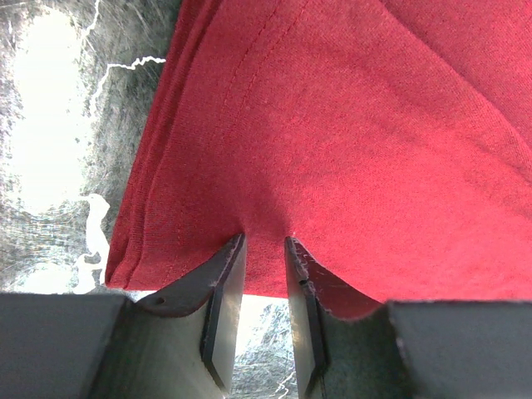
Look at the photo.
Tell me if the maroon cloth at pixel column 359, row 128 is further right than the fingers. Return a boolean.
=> true
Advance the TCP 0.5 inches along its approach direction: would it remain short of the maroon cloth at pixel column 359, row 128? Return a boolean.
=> true
